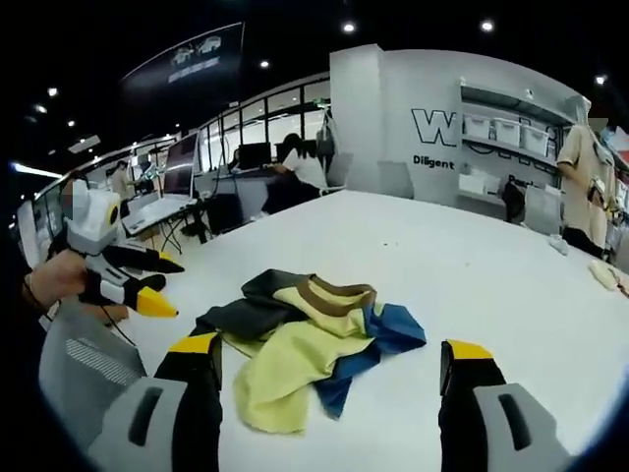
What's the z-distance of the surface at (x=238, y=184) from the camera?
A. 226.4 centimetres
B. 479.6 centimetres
A
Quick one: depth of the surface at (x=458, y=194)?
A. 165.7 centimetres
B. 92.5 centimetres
A
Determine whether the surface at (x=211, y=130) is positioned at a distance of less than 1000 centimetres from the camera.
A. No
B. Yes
B
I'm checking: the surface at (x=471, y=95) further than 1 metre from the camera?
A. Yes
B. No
A
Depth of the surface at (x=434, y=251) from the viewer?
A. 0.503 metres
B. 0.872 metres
A
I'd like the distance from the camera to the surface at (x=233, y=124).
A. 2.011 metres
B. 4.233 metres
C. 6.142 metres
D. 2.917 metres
B
